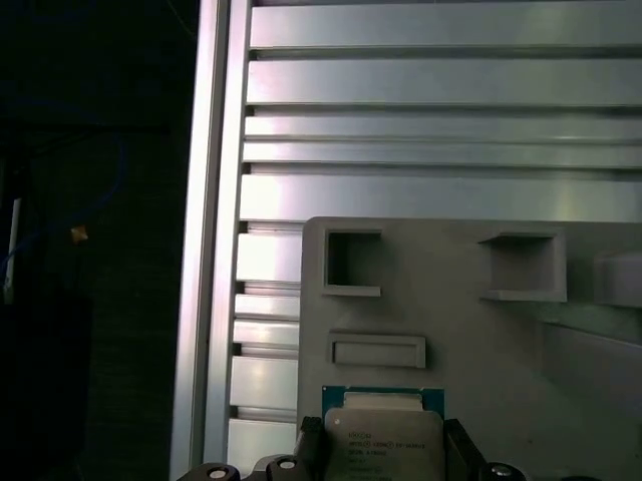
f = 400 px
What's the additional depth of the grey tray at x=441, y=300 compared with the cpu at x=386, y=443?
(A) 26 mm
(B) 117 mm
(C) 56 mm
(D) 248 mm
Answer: B
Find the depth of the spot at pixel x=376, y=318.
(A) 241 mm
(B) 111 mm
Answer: A
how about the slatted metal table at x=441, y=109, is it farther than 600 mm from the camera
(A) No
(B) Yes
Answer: A
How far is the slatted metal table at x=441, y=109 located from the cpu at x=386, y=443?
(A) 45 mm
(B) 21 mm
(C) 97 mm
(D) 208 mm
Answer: D
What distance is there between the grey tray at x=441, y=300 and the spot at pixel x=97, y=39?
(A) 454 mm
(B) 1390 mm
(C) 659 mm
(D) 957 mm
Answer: B
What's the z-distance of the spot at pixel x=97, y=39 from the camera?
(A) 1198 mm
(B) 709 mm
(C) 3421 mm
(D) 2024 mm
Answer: A
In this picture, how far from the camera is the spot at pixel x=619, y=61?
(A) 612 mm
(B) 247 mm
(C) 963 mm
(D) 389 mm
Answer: B
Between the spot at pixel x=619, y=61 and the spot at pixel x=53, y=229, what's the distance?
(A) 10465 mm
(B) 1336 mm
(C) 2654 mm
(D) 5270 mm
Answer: B
